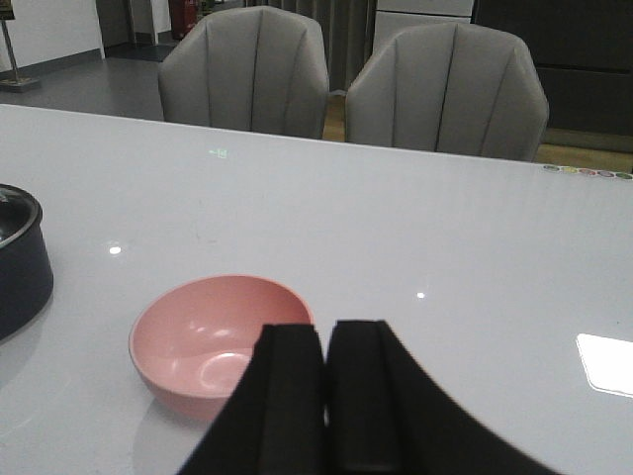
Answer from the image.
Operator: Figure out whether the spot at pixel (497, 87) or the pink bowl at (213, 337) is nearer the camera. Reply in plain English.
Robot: The pink bowl at (213, 337) is the nearer one.
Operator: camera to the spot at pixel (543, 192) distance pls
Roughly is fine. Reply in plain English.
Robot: 73 cm or so.
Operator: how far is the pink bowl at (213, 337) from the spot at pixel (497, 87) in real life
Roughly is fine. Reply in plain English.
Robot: roughly 103 cm
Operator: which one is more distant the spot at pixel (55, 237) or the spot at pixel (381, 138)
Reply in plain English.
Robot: the spot at pixel (381, 138)
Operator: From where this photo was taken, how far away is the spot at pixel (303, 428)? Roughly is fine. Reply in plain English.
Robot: Maybe 8 cm.
